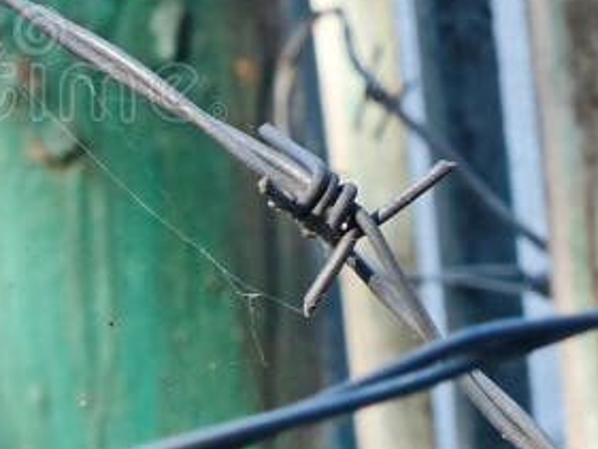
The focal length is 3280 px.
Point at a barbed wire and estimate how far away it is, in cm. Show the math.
Pixel: (392, 109)
Edges: (288, 35), (547, 245)
Size in pixels = sqrt((547 - 288)^2 + (245 - 35)^2) = 333 px
Physical size: about 6.1 cm
Depth = focal length * physical size / size in pixels = 3280 * 6.1 / 333 = 60.1 cm
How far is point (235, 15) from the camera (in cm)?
56.5
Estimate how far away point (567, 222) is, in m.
0.535
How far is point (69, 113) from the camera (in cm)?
54.5
